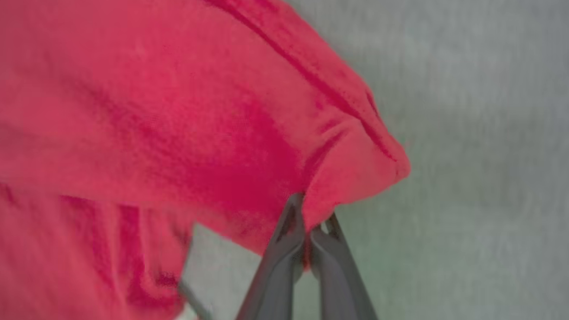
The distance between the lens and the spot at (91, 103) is 15.3 cm.
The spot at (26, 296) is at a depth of 16.7 cm.
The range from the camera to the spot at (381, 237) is 14.7 cm.
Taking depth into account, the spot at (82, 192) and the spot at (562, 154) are 27.4 cm apart.
